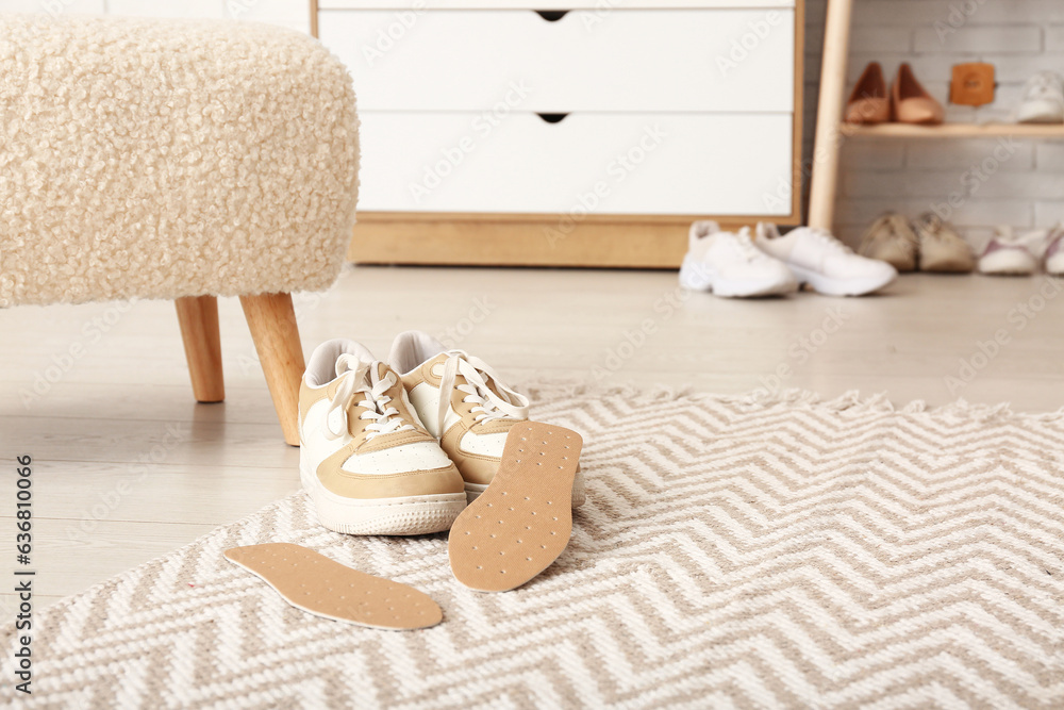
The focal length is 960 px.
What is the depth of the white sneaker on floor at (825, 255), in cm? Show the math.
Edge pixels: (757, 223), (885, 286)
True size ≈ 28.2 cm
Apparent size = √((885 − 757)² + (286 − 223)²) = 143 px
Distance = focal length × true size ÷ apparent size = 960 × 28.2 ÷ 143 = 189.3 cm
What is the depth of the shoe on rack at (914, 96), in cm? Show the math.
Edge pixels: (905, 62), (905, 123)
True size ≈ 13.3 cm
Apparent size = 123 − 62 = 61 px
Distance = focal length × true size ÷ apparent size = 960 × 13.3 ÷ 61 = 209.3 cm
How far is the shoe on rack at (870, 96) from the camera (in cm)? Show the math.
Edge pixels: (870, 62), (870, 123)
True size ≈ 13.9 cm
Apparent size = 123 − 62 = 61 px
Distance = focal length × true size ÷ apparent size = 960 × 13.9 ÷ 61 = 218.8 cm
